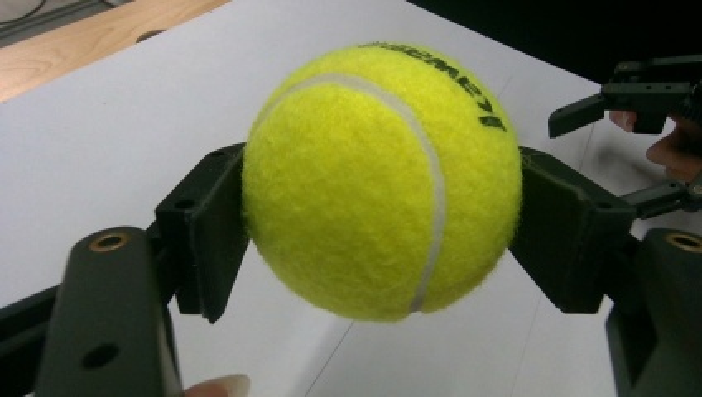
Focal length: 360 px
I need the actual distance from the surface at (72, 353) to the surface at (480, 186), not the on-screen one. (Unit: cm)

7.5 cm.

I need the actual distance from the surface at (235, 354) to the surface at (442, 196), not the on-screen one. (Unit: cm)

16.0 cm.

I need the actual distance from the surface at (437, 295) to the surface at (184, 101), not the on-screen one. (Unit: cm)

28.2 cm.

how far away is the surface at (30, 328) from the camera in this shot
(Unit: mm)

66 mm.

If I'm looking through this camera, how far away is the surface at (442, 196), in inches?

2.9 in.

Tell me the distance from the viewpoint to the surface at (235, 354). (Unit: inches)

7.3 in.

